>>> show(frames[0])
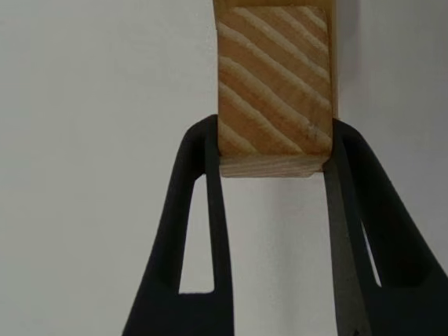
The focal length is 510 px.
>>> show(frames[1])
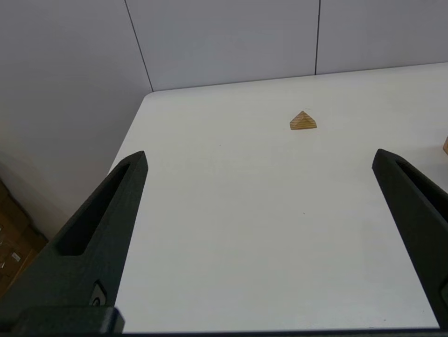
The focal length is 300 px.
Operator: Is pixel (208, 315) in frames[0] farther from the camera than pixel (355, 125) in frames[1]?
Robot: No
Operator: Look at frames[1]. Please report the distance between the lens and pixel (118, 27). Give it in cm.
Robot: 65.7 cm
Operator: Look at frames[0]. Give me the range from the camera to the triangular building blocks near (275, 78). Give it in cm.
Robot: 10.7 cm
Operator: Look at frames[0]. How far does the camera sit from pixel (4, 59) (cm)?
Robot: 19.5 cm
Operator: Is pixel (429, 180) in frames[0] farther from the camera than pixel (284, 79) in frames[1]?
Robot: No
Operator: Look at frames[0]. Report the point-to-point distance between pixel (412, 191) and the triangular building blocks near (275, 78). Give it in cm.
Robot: 9.8 cm
